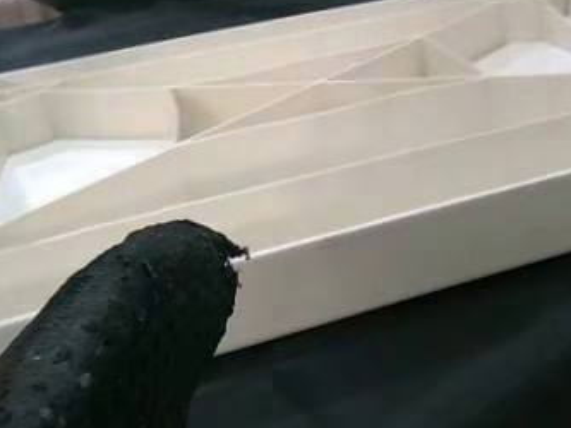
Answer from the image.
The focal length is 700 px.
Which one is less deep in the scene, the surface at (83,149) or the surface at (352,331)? surface at (352,331)
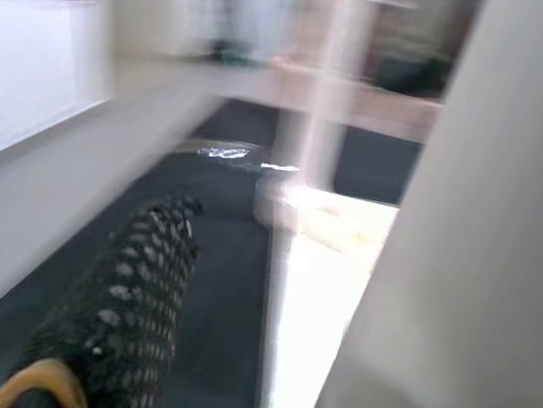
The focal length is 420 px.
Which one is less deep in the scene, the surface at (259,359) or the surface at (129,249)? surface at (129,249)
